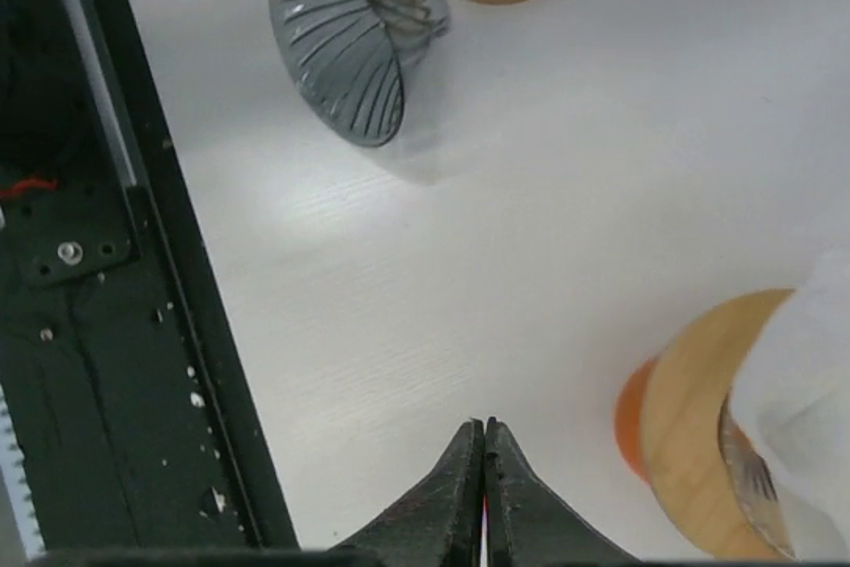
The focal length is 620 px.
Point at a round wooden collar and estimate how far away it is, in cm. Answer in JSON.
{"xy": [694, 373], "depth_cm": 25.1}
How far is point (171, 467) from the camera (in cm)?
37.7
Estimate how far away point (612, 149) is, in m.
0.403
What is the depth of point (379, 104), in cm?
38.6
